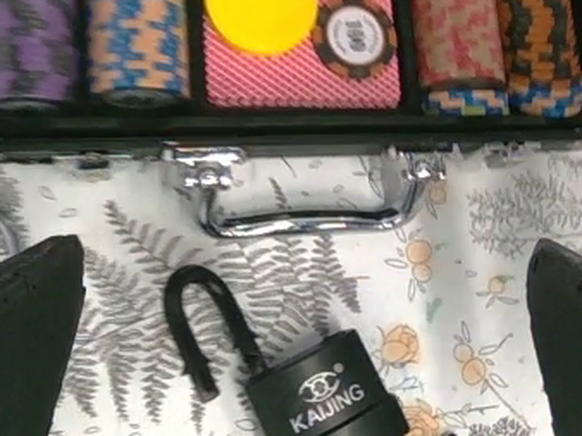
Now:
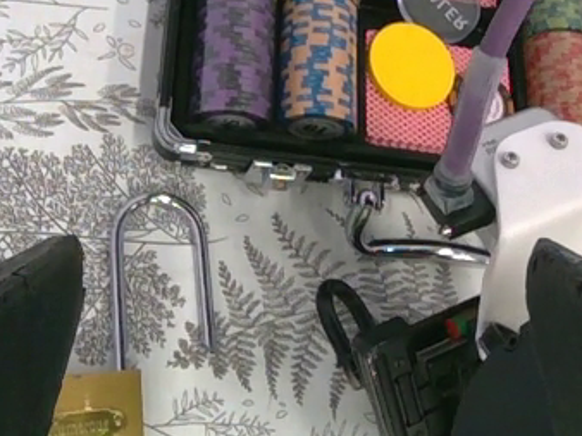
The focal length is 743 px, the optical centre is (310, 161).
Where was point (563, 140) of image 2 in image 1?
moved
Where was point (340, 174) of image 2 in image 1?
[169, 155]
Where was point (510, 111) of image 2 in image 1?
[392, 41]
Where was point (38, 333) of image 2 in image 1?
on the gripper
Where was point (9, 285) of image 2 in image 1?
on the gripper
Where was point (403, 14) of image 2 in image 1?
out of view
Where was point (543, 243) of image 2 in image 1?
on the gripper
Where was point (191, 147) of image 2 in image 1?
out of view
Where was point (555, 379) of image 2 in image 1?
on the gripper
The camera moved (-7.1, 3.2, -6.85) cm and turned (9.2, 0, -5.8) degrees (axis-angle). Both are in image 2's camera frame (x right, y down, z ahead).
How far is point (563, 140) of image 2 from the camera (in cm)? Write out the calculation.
Same point in image 1: it moved, so can't triangulate
Depth ≈ 24.0 cm
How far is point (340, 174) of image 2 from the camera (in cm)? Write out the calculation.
Same point in image 1: (169, 155)
Lens distortion: small
With the camera's turn undone = (169, 155) rotated by (-9.2, 0, 5.8) degrees = (163, 261)
Disparity in x = 163 - 340 = -177 px
Pixels from centre = 163 - 310 = -147 px
Depth = (focal length * move right - pixels from centre * move ahead) / disparity = (743 * (-7.1) - (-147) * (-6.85)) / (-177) = (-5275.3 - 1006.95) / (-177) = -6282.25 / (-177) = 35.5 cm
